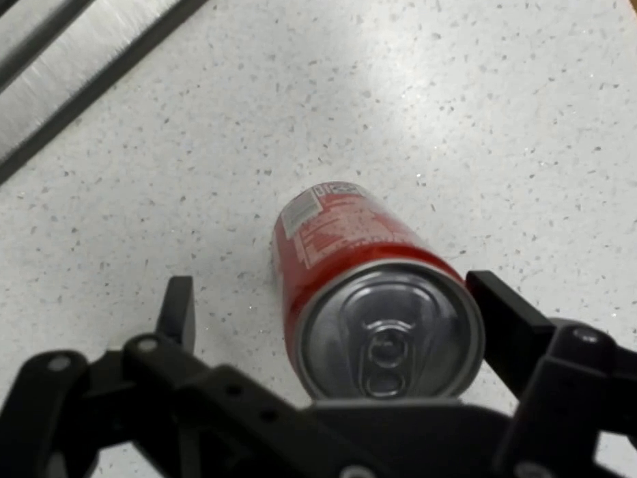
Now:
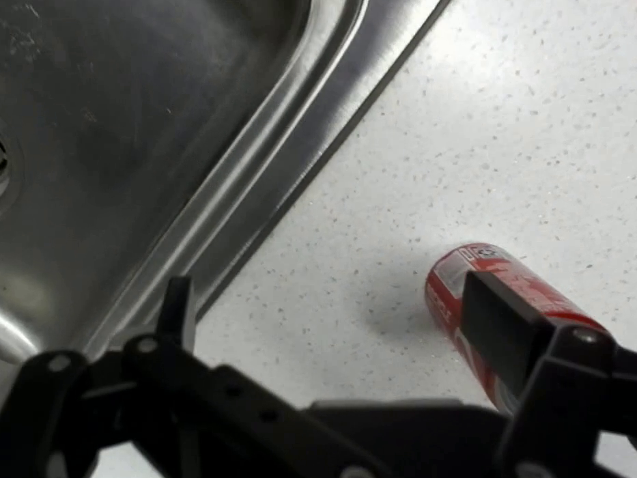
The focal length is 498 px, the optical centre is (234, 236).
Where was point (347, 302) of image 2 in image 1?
[166, 238]
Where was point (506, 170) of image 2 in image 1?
[390, 104]
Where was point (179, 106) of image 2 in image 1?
out of view
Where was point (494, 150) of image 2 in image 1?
[381, 74]
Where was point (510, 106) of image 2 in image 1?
[410, 19]
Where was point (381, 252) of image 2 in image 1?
[219, 179]
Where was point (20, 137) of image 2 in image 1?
out of view
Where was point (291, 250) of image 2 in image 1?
[103, 149]
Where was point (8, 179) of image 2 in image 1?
out of view
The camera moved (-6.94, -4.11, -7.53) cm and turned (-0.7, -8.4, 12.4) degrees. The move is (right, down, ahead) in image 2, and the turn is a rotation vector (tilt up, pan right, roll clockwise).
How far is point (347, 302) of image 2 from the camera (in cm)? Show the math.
In image 1: (166, 238)
Lens distortion: small
Without the rotation = (166, 238) rotated by (0.7, 8.4, -12.4) degrees = (240, 239)
Parallax in x = 240 − 347 = -107 px
Pixels from centre = 240 − 234 = 6 px
Depth = (focal length × move right − pixels from centre × move ahead) / parallax = (498 × (-6.94) − 6 × (-7.53)) / (-107) = (-3456.12 − (-45.18)) / (-107) = -3410.94 / (-107) = 31.9 cm
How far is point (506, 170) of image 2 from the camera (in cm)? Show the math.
In image 1: (390, 104)
Lens distortion: small
Without the rotation = (390, 104) rotated by (0.7, 8.4, -12.4) degrees = (439, 50)
Parallax in y = 50 − 170 = -120 px
Pixels from centre = 50 − 236 = -186 px
Depth = (focal length × move down − pixels from centre × move ahead) / parallax = (498 × (-4.11) − (-186) × (-7.53)) / (-120) = (-2046.78 − 1400.58) / (-120) = -3447.36 / (-120) = 28.7 cm
